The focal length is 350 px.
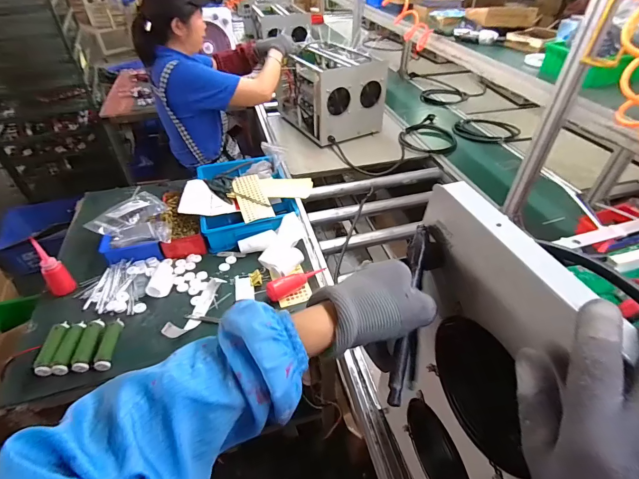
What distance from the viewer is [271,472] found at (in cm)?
121.1

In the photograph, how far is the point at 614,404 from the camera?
0.565 feet

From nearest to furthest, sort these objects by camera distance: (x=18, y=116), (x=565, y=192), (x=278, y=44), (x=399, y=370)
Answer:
(x=399, y=370) → (x=565, y=192) → (x=278, y=44) → (x=18, y=116)

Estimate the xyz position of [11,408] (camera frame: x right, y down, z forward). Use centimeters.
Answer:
(-60.0, 32.8, 67.3)

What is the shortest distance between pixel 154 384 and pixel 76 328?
2.237 ft

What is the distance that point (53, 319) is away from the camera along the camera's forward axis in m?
0.80

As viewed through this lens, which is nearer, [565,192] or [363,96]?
[565,192]

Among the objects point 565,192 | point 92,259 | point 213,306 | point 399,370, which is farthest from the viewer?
point 565,192

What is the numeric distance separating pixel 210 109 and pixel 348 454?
141.9 cm

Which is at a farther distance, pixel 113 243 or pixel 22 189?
pixel 22 189

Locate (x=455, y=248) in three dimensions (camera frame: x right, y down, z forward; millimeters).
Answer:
(129, 9, 327)

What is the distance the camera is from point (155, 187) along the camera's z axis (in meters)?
1.20

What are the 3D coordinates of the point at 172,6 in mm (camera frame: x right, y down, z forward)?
(-525, -831, 1236)

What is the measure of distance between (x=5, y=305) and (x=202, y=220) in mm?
1079

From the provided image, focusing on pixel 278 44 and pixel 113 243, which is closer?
pixel 113 243

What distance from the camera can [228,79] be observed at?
1.29m

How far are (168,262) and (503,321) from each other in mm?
880

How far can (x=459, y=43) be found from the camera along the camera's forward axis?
1249 millimetres

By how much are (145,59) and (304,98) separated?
2.088 feet

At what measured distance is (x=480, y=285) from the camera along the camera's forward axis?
302 mm

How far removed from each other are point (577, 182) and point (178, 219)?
1.47 metres

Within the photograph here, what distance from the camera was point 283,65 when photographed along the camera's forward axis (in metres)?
1.70

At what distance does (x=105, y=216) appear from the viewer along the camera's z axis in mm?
1011
